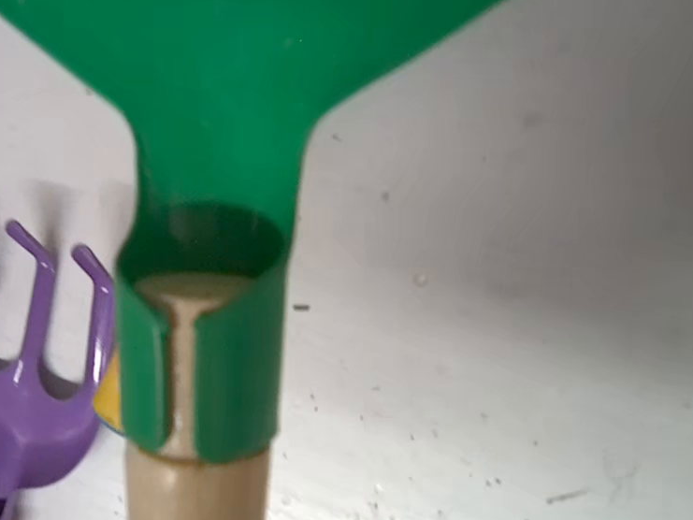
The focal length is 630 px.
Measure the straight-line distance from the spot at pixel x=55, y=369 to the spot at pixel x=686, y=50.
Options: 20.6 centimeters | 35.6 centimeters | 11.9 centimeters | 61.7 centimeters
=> 20.6 centimeters
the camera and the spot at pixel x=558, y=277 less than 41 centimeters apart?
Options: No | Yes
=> Yes
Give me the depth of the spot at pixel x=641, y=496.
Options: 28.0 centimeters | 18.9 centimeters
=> 18.9 centimeters
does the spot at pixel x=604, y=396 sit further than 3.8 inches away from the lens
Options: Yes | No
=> Yes
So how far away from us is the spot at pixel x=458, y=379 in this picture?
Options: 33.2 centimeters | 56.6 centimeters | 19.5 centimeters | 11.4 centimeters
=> 19.5 centimeters
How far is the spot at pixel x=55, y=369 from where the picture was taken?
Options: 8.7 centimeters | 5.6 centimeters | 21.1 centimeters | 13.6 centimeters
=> 21.1 centimeters
